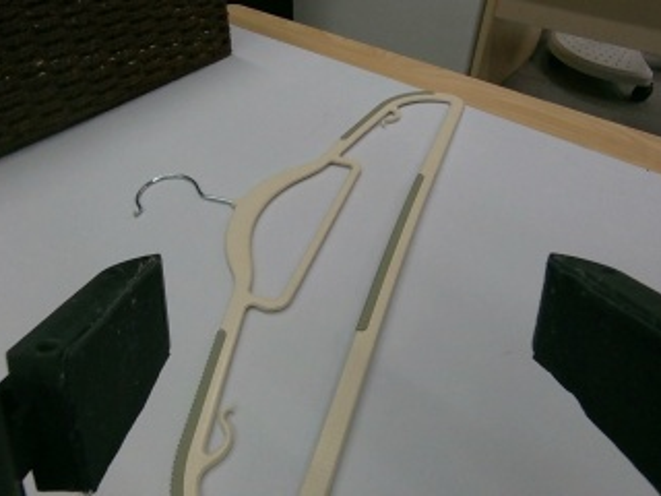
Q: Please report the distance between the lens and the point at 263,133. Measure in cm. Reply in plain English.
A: The point at 263,133 is at a depth of 39.1 cm.
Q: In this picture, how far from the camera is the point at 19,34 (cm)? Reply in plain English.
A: Looking through the camera, the point at 19,34 is about 33.5 cm away.
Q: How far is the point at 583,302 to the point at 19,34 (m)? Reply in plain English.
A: Straight-line distance, the point at 583,302 to the point at 19,34: 0.420 m.
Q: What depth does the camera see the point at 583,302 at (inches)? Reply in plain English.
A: The distance between the lens and the point at 583,302 is 3.4 in.
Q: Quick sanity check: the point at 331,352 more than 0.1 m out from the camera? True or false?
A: true
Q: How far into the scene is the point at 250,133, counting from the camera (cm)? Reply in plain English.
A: From the lens, the point at 250,133 is about 39.1 cm away.
